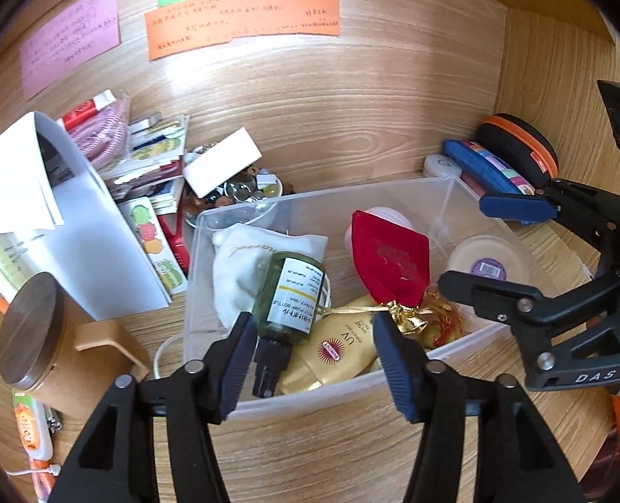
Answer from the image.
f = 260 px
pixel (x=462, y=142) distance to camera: 332 mm
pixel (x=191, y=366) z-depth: 73 mm
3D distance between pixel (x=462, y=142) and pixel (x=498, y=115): 91 mm
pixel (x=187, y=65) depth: 191 mm
